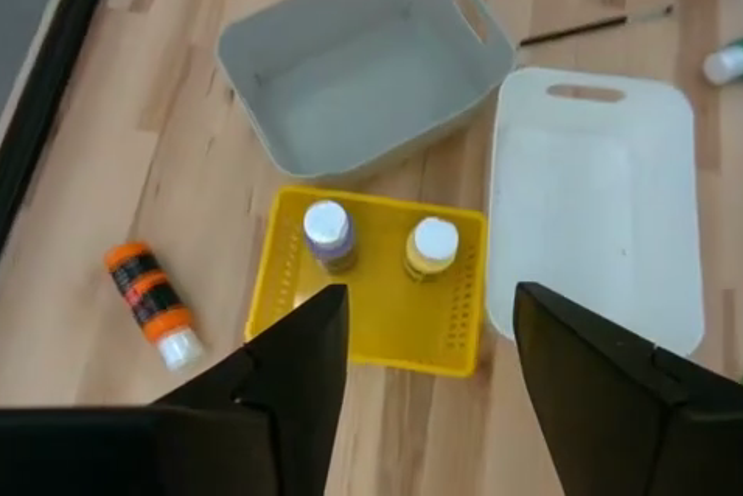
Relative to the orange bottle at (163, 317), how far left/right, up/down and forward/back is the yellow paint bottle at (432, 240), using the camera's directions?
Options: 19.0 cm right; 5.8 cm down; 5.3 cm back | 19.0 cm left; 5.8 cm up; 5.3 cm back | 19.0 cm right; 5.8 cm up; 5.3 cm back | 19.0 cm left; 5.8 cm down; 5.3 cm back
19.0 cm right; 5.8 cm up; 5.3 cm back
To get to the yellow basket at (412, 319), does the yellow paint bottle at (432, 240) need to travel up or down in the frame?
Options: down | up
down
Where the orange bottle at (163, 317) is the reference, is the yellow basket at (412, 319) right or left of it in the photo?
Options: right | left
right
